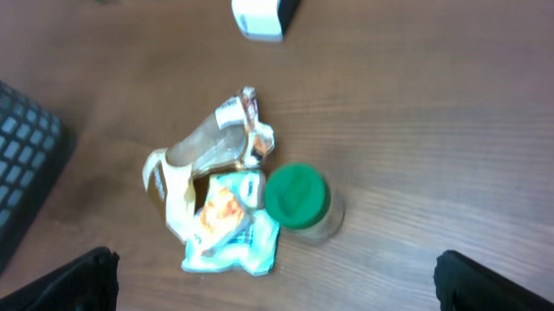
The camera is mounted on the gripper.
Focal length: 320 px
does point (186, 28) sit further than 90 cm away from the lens No
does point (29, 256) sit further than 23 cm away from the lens Yes
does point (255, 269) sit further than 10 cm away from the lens Yes
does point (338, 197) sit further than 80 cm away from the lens No
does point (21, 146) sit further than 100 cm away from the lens No
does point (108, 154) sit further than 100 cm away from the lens No
